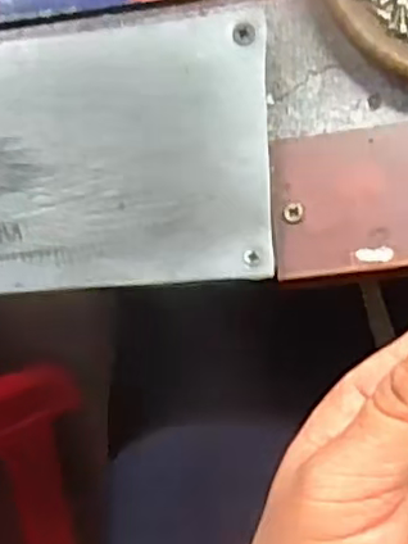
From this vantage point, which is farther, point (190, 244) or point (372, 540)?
point (190, 244)

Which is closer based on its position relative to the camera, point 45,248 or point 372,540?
point 372,540

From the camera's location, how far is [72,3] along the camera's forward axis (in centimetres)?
29.1

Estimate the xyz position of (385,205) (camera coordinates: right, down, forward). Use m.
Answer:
(0.063, -0.023, 0.264)

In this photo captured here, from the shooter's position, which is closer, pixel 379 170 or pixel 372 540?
pixel 372 540

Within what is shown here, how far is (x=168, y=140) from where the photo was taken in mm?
273

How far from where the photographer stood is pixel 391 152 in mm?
267

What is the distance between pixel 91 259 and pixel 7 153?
2.06 inches

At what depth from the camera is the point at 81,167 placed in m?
0.278

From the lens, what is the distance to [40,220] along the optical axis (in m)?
0.277

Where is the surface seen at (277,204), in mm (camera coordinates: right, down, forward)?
(26, -24, 270)

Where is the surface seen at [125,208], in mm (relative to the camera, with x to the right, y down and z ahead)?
(-28, -23, 273)

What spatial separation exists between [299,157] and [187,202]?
1.68 inches

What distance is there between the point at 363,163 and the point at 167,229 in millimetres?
73

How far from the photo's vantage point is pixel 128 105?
0.277 m

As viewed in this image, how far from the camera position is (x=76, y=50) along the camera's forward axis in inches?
11.13

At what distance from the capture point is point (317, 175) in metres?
0.269

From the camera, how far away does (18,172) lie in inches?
11.09

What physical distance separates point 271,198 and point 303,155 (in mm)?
19

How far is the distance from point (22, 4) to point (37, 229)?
0.088 m

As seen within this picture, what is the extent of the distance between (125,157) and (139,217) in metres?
0.023
